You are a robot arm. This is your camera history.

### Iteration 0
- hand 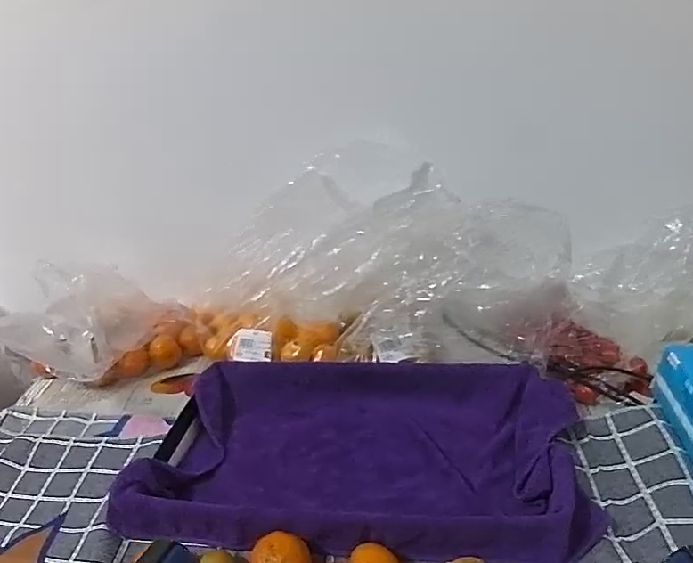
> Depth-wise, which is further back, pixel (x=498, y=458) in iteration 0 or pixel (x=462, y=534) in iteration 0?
pixel (x=498, y=458) in iteration 0

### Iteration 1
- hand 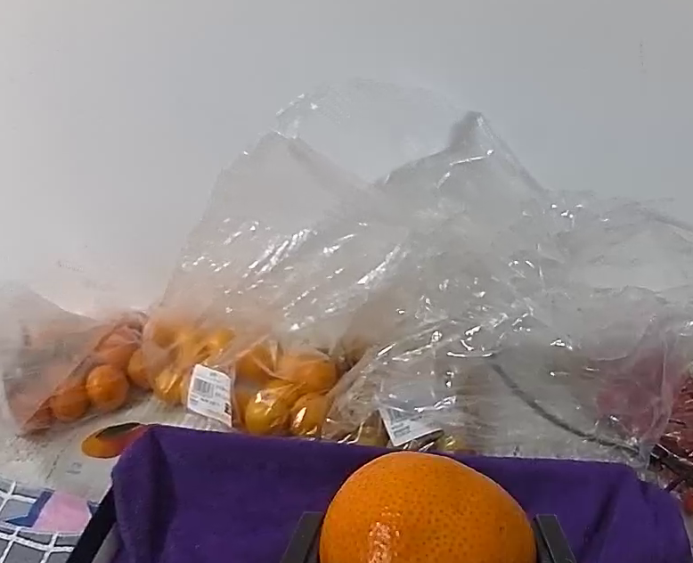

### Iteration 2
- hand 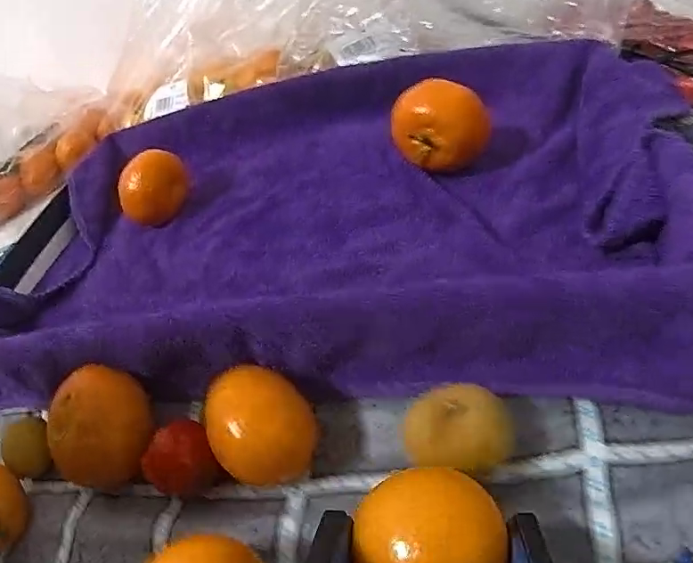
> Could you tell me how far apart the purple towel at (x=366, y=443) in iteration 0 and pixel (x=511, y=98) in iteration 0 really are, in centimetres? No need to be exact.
It comes to 40 centimeters.

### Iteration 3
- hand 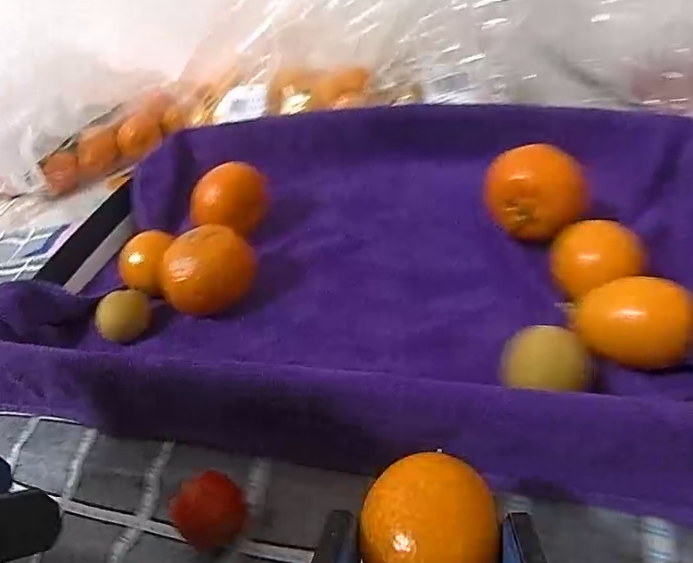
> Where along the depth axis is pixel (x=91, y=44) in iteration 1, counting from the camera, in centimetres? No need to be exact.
Approximately 41 centimeters.
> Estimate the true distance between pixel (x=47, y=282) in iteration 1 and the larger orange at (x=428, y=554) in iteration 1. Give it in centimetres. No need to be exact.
~57 centimeters
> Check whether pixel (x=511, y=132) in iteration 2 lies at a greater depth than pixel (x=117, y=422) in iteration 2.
Yes
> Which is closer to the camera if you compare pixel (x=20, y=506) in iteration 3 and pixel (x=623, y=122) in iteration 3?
Pixel (x=20, y=506) in iteration 3, I think.
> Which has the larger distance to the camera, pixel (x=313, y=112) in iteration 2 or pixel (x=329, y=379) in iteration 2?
That would be pixel (x=313, y=112) in iteration 2.
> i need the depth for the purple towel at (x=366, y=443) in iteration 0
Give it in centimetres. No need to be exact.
Somewhere near 46 centimeters.
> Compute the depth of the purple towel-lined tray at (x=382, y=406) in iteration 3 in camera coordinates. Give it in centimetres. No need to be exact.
Close to 15 centimeters.
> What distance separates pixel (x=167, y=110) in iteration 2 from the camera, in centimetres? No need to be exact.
40 centimeters.
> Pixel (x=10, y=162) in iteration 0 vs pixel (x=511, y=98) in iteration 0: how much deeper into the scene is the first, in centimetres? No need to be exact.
That's about 9 centimeters.
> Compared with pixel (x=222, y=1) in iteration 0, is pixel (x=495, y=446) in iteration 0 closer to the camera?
Yes
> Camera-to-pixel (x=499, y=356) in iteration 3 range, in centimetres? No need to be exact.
Somewhere near 18 centimeters.
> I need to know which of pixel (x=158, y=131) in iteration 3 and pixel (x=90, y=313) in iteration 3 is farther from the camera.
Probably pixel (x=158, y=131) in iteration 3.
